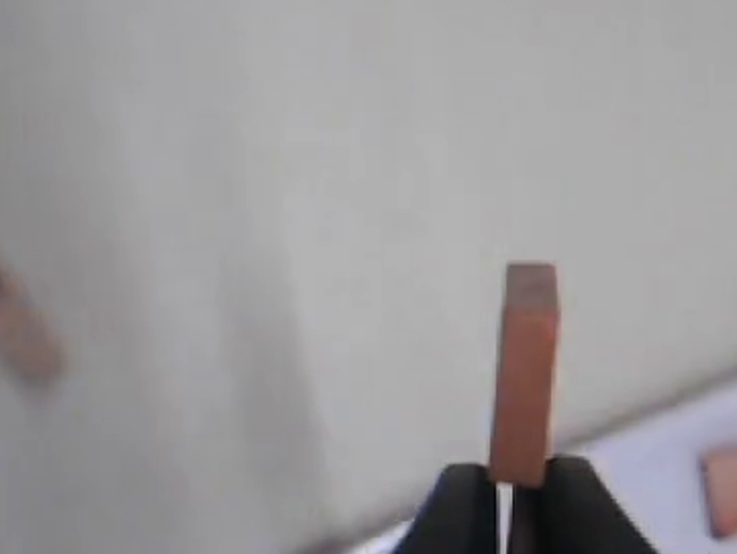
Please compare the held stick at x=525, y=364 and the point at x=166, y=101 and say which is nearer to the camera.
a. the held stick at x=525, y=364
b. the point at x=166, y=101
a. the held stick at x=525, y=364
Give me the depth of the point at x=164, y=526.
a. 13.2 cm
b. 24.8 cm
b. 24.8 cm
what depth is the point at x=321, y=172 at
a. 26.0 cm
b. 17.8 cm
a. 26.0 cm
